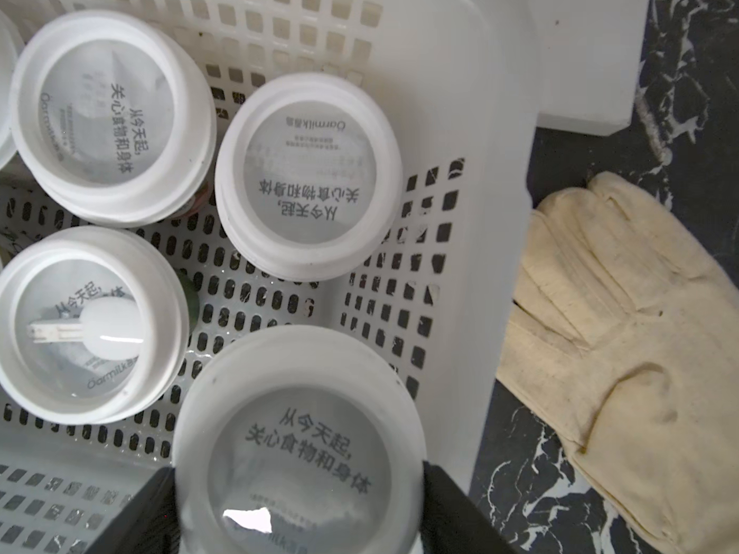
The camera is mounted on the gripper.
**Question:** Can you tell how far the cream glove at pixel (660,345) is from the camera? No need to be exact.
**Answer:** 10 inches

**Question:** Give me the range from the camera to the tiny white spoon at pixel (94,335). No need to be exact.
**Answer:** 5 inches

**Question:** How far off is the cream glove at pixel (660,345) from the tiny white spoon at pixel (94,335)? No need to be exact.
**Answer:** 12 inches

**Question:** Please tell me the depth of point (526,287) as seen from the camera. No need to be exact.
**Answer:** 9 inches

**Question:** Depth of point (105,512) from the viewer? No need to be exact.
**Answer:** 6 inches

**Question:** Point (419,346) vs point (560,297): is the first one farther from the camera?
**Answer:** No

